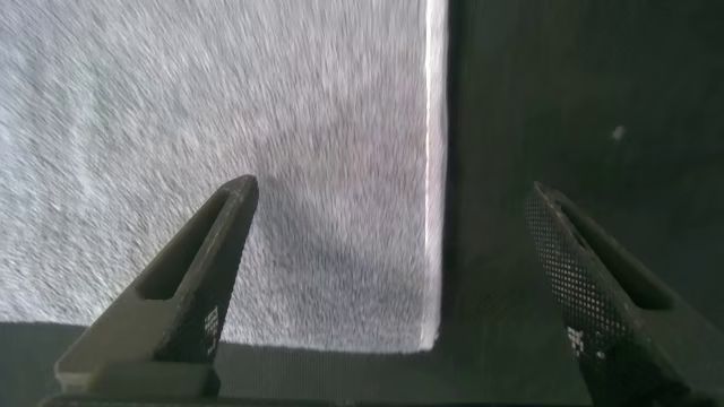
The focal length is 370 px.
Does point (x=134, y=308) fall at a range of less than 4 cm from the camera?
No
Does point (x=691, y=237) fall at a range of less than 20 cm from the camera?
Yes
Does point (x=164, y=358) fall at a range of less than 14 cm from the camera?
Yes
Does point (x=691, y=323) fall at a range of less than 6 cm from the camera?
No
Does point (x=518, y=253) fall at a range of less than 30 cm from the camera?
Yes
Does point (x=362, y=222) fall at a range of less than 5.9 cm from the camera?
No
